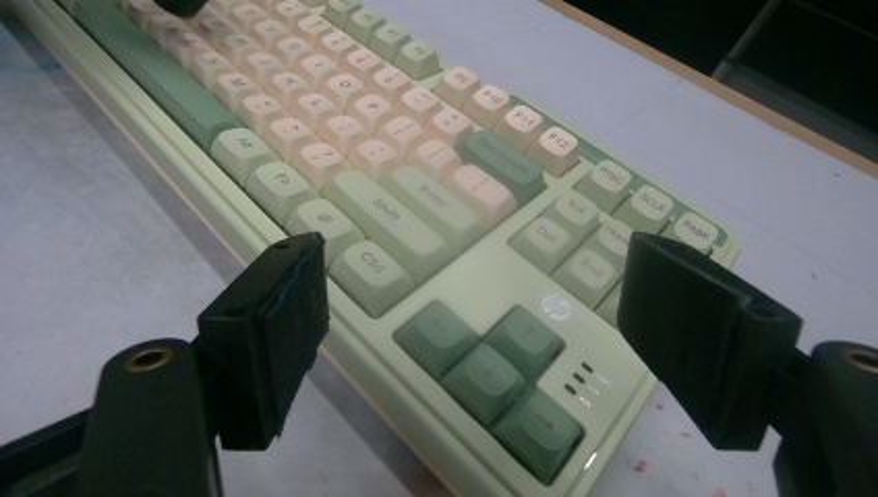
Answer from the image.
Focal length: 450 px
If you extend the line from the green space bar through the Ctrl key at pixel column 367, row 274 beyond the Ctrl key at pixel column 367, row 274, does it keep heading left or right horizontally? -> Right
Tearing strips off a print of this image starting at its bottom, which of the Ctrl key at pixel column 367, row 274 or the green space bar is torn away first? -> The Ctrl key
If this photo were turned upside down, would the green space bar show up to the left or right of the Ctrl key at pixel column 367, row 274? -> Right
